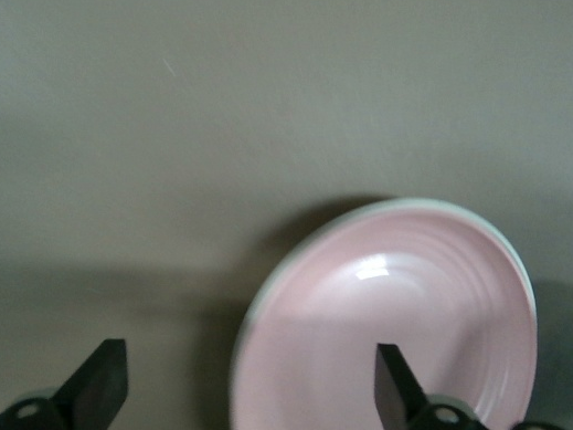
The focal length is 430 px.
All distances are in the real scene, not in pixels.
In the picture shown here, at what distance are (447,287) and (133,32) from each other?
218 millimetres

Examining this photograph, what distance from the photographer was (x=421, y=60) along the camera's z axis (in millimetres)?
243

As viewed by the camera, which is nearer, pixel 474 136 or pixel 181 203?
pixel 181 203

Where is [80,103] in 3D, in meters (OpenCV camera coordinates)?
(-0.098, -0.053, 0.199)

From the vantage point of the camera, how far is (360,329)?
241mm

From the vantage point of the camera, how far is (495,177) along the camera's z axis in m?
0.268

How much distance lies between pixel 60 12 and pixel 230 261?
144 mm

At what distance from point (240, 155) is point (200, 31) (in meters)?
0.064

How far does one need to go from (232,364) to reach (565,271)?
233 millimetres

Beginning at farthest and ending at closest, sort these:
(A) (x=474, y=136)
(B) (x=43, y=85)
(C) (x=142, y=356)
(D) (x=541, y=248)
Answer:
1. (D) (x=541, y=248)
2. (A) (x=474, y=136)
3. (C) (x=142, y=356)
4. (B) (x=43, y=85)

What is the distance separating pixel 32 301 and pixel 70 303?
17 millimetres

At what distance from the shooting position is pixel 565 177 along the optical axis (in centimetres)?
28.4

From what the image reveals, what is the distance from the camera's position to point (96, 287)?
0.214m

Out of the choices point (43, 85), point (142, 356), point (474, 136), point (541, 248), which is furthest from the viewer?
point (541, 248)

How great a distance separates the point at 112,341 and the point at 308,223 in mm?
123

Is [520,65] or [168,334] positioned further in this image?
[520,65]

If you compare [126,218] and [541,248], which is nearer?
[126,218]

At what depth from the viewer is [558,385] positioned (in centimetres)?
30.8

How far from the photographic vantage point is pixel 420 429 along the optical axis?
104 millimetres

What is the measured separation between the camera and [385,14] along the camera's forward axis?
233 mm

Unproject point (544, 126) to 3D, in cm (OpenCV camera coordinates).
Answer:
(16.5, -5.7, 27.4)

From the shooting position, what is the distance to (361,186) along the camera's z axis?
0.802 ft

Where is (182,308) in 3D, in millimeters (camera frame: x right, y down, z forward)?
(-55, 50, 228)
